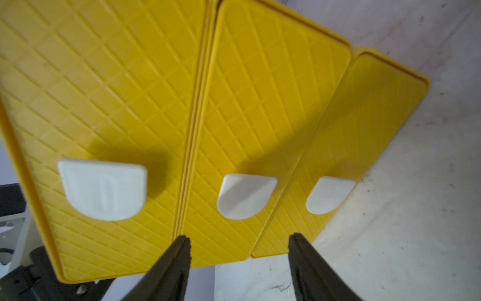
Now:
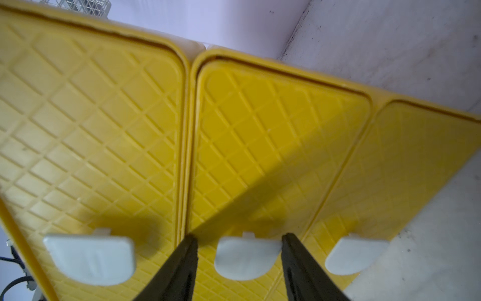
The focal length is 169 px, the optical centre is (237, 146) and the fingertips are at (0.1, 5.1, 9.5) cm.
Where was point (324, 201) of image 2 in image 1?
[308, 145]
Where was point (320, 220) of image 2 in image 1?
[303, 164]
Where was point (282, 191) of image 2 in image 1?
[278, 131]
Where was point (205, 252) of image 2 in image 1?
[207, 195]
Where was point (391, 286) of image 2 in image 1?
[355, 222]
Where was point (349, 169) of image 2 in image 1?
[329, 113]
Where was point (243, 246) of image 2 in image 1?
[244, 182]
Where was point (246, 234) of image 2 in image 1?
[247, 172]
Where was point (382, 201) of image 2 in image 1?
[352, 144]
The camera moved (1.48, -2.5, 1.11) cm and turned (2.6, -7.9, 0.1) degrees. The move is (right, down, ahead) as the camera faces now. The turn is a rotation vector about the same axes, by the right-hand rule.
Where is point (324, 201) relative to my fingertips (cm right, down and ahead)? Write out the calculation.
In image 1: (308, 145)
Lens distortion: small
With the camera's turn undone = (308, 145) rotated by (-2.6, 7.9, -0.1) degrees = (337, 153)
Parallax in y = 153 - 201 = -48 px
Pixels from centre = 153 - 146 = 7 px
Depth = (focal length · move down - pixels from centre · move ahead) / parallax = (169 · (-2.5) - 7 · 1.11) / (-48) = (-422.5 - 7.77) / (-48) = -430.27 / (-48) = 9.0 cm
Right of the camera ≈ 4.6 cm
Down from the camera ≈ 2.7 cm
From the fingertips = (right, down, depth) - fingertips = (4.6, 2.7, 9.0) - (0.1, 5.1, 9.5) = (4.5, -2.4, -0.5) cm
Between the fingers? no
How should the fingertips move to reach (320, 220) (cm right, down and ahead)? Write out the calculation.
In image 1: (303, 164)
Lens distortion: small
With the camera's turn undone = (303, 164) rotated by (-2.6, 7.9, -0.1) degrees = (332, 173)
Parallax in y = 173 - 220 = -47 px
Pixels from centre = 173 - 146 = 27 px
Depth = (focal length · move down - pixels from centre · move ahead) / parallax = (169 · (-2.5) - 27 · 1.11) / (-47) = (-422.5 - 29.97) / (-47) = -452.47 / (-47) = 9.6 cm
Right of the camera ≈ 4.7 cm
Down from the camera ≈ 3.9 cm
From the fingertips = (right, down, depth) - fingertips = (4.7, 3.9, 9.6) - (0.1, 5.1, 9.5) = (4.6, -1.2, 0.1) cm
Between the fingers? maybe
